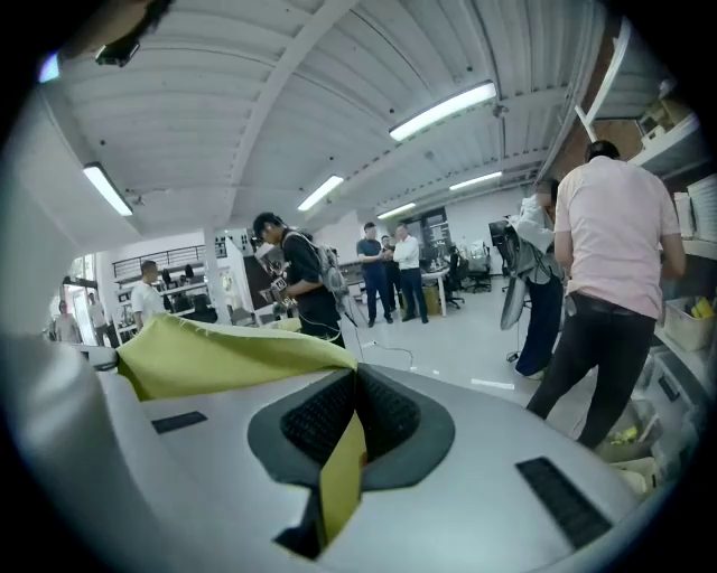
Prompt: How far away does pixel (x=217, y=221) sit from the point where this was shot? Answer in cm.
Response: 294.2 centimeters

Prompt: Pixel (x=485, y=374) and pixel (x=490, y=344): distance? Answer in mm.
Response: 558 millimeters

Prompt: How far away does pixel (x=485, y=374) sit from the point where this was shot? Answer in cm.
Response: 118.0 centimeters

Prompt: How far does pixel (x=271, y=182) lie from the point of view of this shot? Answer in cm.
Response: 254.1 centimeters

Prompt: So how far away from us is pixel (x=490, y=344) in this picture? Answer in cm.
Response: 157.9 centimeters

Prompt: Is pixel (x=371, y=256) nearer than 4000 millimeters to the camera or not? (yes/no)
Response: yes

